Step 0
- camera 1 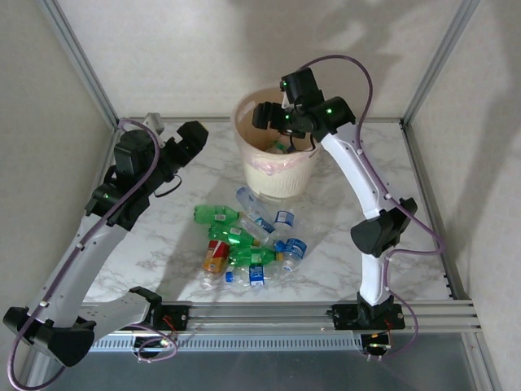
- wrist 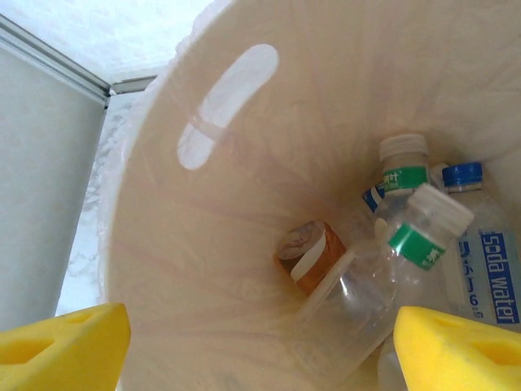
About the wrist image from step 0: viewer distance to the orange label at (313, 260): 27.5 cm
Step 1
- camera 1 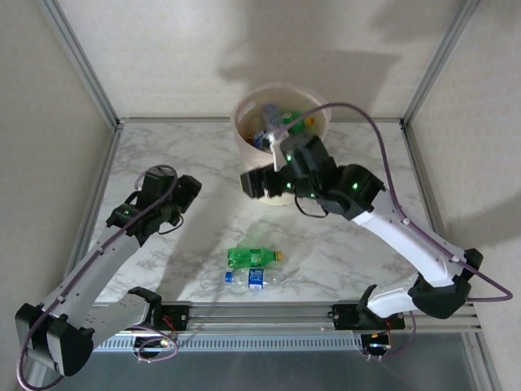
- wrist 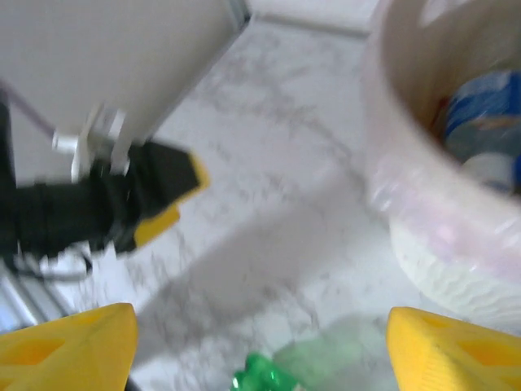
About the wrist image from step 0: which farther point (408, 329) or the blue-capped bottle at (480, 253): the blue-capped bottle at (480, 253)
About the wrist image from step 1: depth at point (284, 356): 40.8 cm
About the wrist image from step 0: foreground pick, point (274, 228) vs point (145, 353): point (145, 353)
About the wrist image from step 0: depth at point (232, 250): 24.3 cm
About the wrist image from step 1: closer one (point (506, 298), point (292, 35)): point (506, 298)
